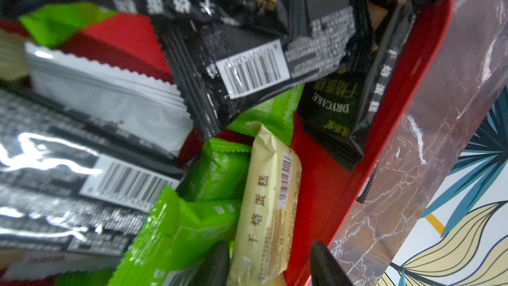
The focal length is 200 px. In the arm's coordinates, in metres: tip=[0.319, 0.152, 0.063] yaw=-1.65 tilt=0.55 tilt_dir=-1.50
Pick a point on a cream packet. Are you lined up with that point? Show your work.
Cream packet: pixel (267, 210)
Going straight down, the gripper lands at: (270, 251)
Offset right in the picture ≈ -0.001 m
Offset up in the picture ≈ 0.022 m
Picture right, in the arm's axes = (cos(yaw), sin(yaw)) = (cos(-1.65), sin(-1.65)) = (-0.079, -0.997)
Picture up, in the arm's axes = (-sin(yaw), cos(yaw)) = (0.997, -0.079)
Move = offset right × picture right + offset up × picture up = -0.001 × (-0.079, -0.997) + 0.022 × (0.997, -0.079) = (0.022, -0.001) m
New position = tip + move = (0.319, 0.152) + (0.022, -0.001) = (0.341, 0.151) m
Length of the move = √(0.022² + (-0.001)²) = 0.022 m
Lined up (within 0.02 m)? 0.022 ≥ 0.02, so no
